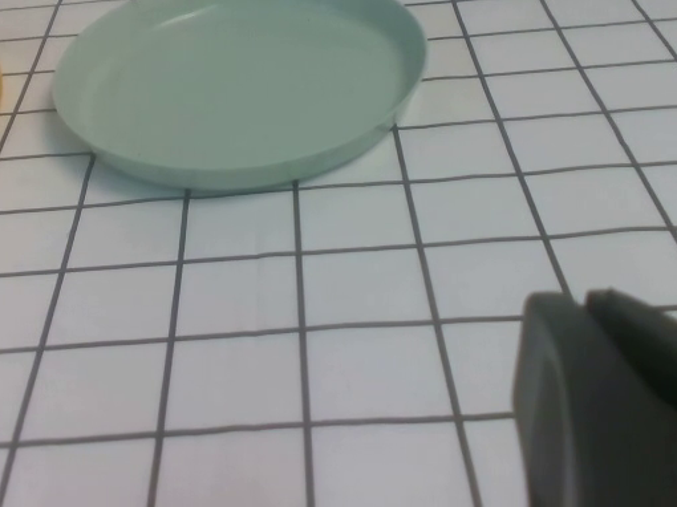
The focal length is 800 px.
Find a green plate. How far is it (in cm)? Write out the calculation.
Position in the image: (235, 81)
Edges: (55, 98), (423, 65)
Apparent size = sqrt((423 - 55)^2 + (98 - 65)^2) = 369 px
True size: about 18.2 cm
Distance = focal length * true size / apparent size = 800 * 18.2 / 369 = 39.5 cm
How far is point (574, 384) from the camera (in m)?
0.088
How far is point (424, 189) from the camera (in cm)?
34.5
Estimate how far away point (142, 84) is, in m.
0.418
